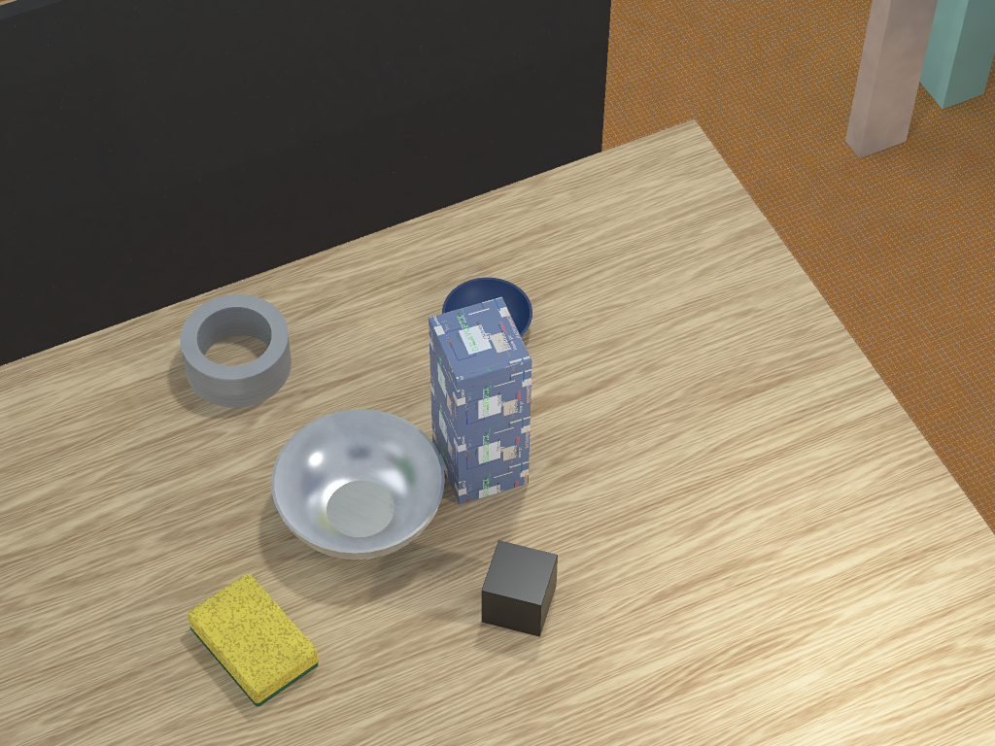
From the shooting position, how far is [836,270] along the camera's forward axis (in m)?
3.587

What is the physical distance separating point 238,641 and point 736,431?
0.548 metres

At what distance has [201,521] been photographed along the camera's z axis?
216.5 centimetres

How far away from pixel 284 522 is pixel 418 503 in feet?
0.451

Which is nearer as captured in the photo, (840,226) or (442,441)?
(442,441)

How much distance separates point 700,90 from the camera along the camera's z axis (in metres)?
3.825

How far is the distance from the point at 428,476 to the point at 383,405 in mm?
119

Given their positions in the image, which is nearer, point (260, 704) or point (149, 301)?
point (260, 704)

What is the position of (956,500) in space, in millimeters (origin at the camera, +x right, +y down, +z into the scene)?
(454, 126, 2184)

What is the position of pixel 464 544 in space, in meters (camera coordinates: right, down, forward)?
(-0.032, 0.167, 2.151)

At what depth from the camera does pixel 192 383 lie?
7.381 feet

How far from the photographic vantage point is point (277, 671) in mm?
2034

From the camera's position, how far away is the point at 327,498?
2.177 meters

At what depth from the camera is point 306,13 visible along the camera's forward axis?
2.416m

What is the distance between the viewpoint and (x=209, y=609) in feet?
6.801

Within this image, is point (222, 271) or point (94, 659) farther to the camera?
point (222, 271)

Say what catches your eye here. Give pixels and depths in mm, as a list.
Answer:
- box (480, 399): 2050 mm
- sponge (253, 639): 2054 mm

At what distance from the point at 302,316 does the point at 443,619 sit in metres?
0.396
